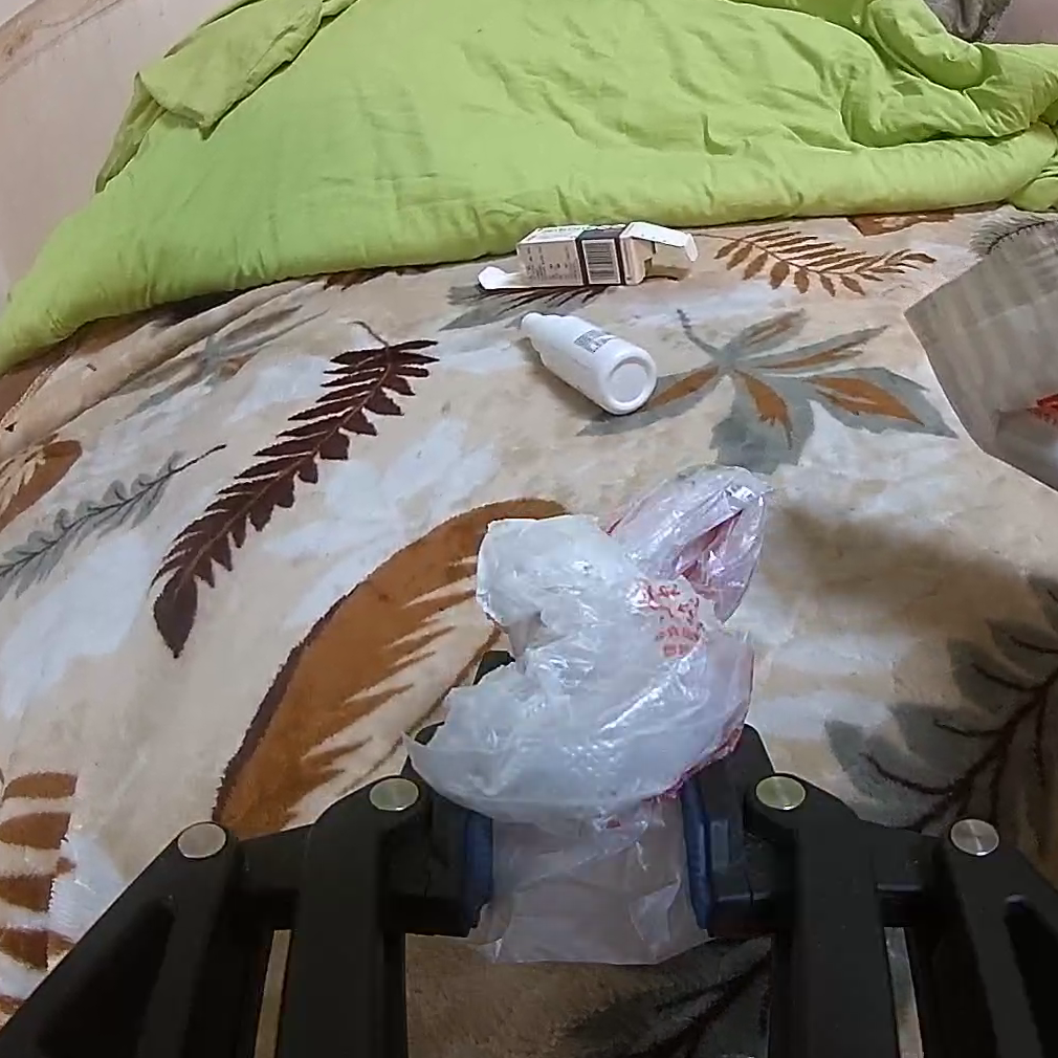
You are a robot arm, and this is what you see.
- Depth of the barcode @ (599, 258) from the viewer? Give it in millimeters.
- The camera is 389 millimeters from the barcode @ (599, 258).
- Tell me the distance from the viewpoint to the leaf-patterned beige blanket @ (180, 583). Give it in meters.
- The depth is 0.190 meters.
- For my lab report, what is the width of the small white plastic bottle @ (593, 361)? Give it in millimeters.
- About 27 millimeters, judging by the image.
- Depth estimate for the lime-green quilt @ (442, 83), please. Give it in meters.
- Somewhere near 0.483 meters.
